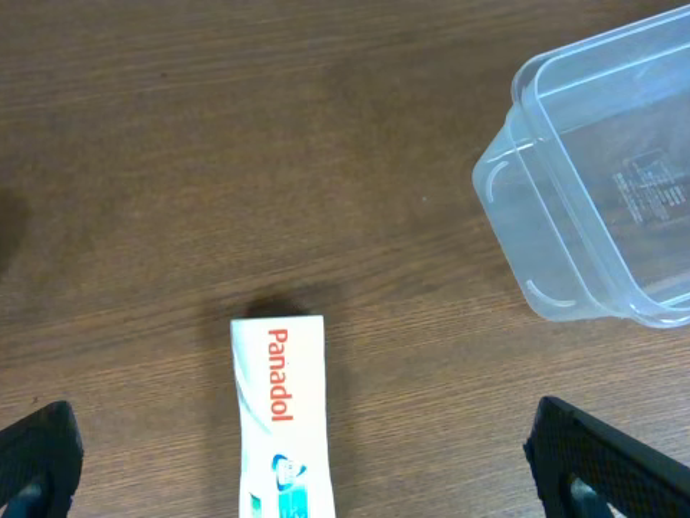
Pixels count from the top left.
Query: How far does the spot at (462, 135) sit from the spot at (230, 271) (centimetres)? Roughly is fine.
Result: 18 cm.
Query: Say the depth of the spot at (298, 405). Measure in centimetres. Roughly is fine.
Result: 24 cm.
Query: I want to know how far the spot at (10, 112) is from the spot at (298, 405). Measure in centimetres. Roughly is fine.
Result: 27 cm.
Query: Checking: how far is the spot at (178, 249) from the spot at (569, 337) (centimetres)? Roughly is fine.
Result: 24 cm.
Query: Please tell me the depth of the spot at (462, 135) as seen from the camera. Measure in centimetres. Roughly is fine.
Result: 32 cm.
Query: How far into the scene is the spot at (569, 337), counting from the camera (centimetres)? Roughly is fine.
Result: 29 cm.
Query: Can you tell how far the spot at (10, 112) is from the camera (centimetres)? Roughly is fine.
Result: 30 cm.
